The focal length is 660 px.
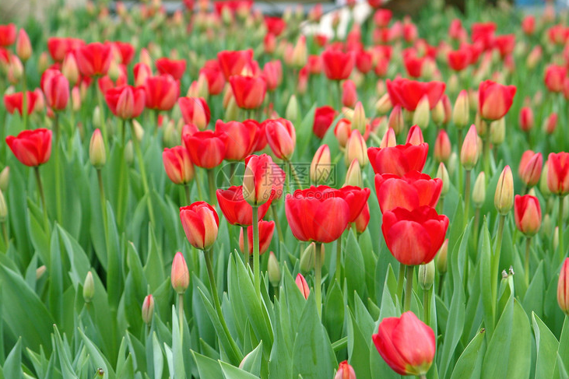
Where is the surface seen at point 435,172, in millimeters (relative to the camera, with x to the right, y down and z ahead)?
(301, -34, 1321)

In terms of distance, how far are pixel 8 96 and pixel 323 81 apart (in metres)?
1.06

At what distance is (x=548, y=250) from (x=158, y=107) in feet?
2.57

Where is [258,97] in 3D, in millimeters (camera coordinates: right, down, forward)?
(-51, -176, 1264)

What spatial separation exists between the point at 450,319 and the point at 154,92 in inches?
30.6

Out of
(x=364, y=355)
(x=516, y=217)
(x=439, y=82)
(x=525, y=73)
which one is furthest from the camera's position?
(x=525, y=73)

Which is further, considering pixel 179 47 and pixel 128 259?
pixel 179 47

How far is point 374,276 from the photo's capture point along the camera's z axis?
0.98 metres

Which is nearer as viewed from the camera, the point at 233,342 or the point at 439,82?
the point at 233,342

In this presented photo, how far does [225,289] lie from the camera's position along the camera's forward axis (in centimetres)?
106

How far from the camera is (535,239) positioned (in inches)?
45.5

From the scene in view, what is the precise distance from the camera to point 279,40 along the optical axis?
2.81m

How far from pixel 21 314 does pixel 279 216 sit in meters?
0.45

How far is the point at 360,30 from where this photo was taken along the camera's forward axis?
3.42 metres

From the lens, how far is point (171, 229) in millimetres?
1157

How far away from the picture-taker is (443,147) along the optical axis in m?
1.23

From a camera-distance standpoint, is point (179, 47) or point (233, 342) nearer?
point (233, 342)

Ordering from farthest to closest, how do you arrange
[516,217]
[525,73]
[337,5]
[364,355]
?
1. [337,5]
2. [525,73]
3. [516,217]
4. [364,355]

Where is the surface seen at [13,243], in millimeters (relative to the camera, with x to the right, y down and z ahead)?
(-549, 109, 1332)

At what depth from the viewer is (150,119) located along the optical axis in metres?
1.64

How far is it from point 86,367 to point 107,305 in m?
0.20

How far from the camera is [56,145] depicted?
1.26 m

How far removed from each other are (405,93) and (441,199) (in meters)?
0.26
